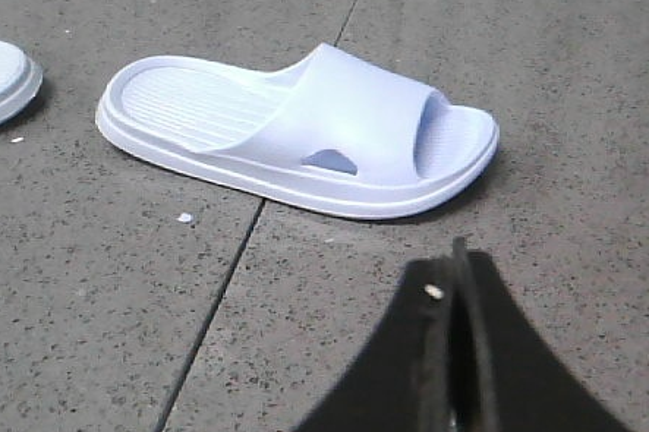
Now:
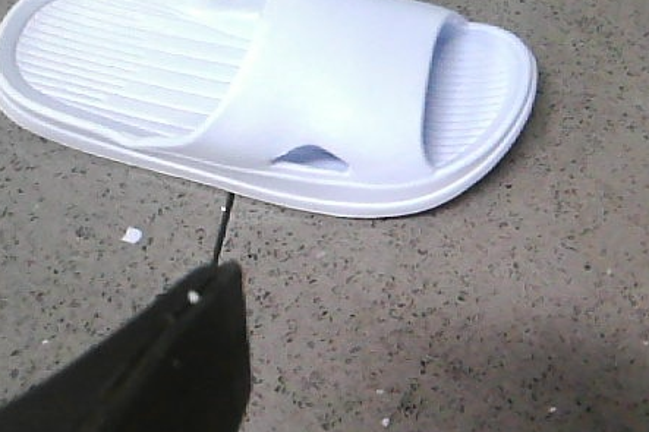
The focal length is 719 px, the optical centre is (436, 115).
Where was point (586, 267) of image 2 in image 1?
[534, 264]
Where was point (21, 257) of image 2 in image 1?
[97, 224]
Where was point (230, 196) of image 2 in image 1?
[263, 200]
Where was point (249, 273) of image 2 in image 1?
[272, 246]
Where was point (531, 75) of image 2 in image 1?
[494, 131]
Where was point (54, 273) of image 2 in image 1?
[121, 235]
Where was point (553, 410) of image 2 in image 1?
hidden
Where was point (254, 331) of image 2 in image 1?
[273, 281]
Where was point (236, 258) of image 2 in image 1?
[263, 236]
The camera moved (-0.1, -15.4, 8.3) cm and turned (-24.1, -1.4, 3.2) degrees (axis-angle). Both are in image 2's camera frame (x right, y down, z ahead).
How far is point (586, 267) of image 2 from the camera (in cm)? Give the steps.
In image 1: (534, 264)
Lens distortion: small
Without the rotation = (534, 264) rotated by (24.1, 1.4, -3.2) degrees = (552, -49)
Disparity in y = -49 - 267 = -316 px
Pixels from centre = -49 - 115 = -164 px
Depth = (focal length · move down - pixels from centre · move ahead) / disparity = (719 · (-15.4) - (-164) · 8.3) / (-316) = (-11072.6 - (-1361.2)) / (-316) = -9711.4 / (-316) = 30.7 cm
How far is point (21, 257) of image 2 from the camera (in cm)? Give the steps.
In image 1: (97, 224)
Lens distortion: small
Without the rotation = (97, 224) rotated by (24.1, 1.4, -3.2) degrees = (110, -65)
Disparity in y = -65 - 257 = -322 px
Pixels from centre = -65 - 115 = -180 px
Depth = (focal length · move down - pixels from centre · move ahead) / disparity = (719 · (-15.4) - (-180) · 8.3) / (-322) = (-11072.6 - (-1494)) / (-322) = -9578.6 / (-322) = 29.7 cm
